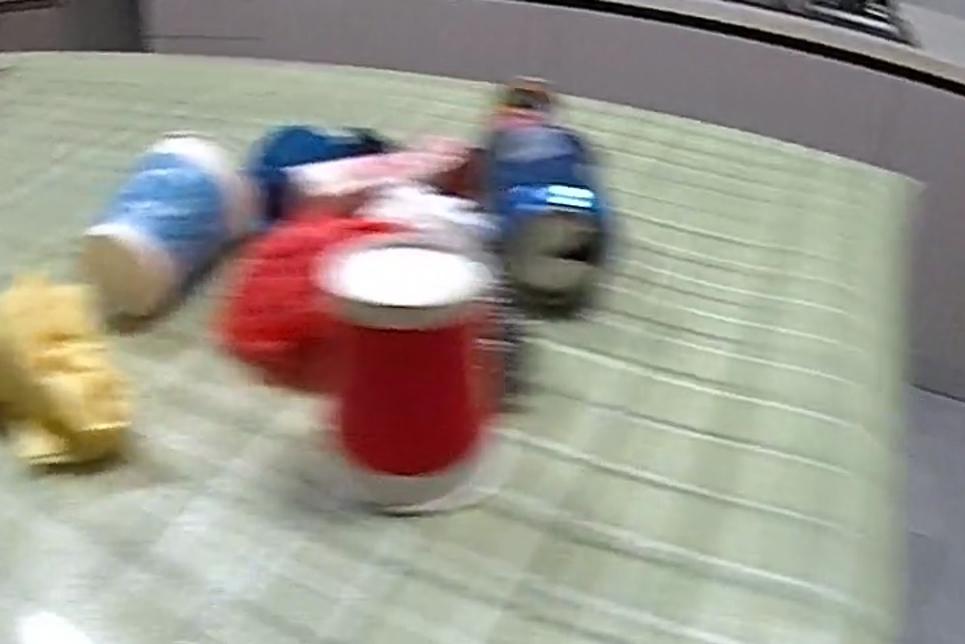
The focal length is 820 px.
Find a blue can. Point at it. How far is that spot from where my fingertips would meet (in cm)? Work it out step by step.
Where the fingertips would meet: pixel (563, 635), depth ≈ 13.1 cm
Blue can: pixel (548, 210), depth ≈ 37.3 cm
Ahead = object depth − fingertip depth = 37.3 − 13.1 = 24.2 cm
Right of the fingertips ≈ -0.7 cm
Down from the fingertips ≈ -13.5 cm
Distance = √(ahead² + right² + down²) = √(24.2² + (-0.7)² + (-13.5)²) = 27.7 cm
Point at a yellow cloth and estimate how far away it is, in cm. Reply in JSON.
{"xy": [37, 360], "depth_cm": 27.6}
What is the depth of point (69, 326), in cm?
29.9
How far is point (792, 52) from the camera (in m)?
1.54
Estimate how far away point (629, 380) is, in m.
0.36
